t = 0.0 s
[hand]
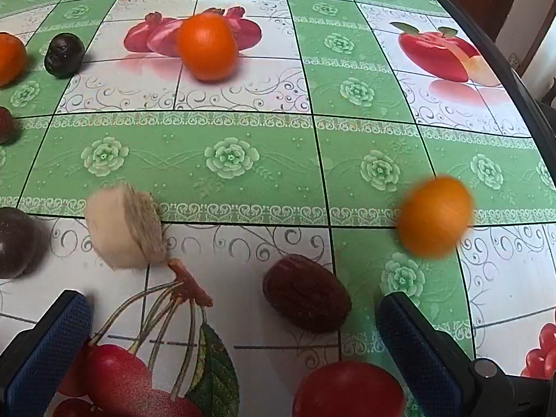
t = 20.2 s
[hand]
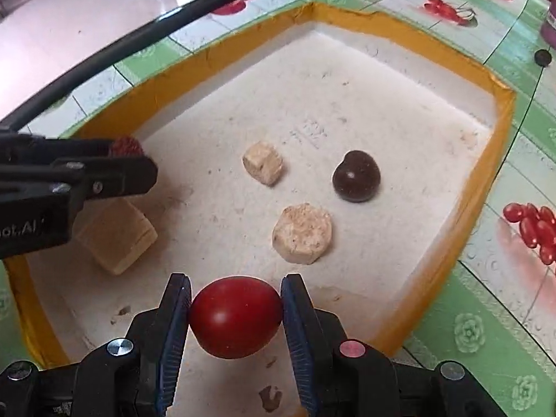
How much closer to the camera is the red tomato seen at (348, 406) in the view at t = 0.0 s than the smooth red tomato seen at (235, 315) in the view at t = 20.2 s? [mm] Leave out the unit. 29
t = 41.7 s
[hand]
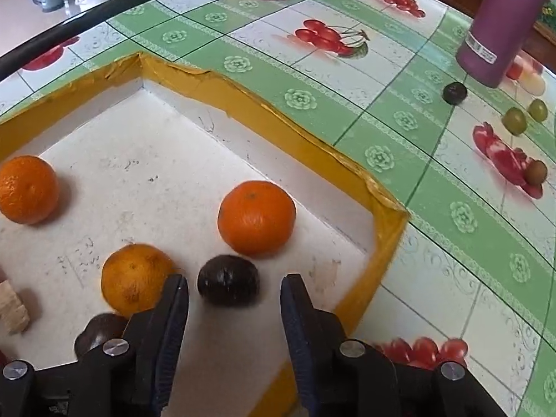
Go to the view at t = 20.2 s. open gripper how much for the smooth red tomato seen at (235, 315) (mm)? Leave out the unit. 32
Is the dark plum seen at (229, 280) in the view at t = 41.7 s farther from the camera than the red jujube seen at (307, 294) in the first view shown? Yes.
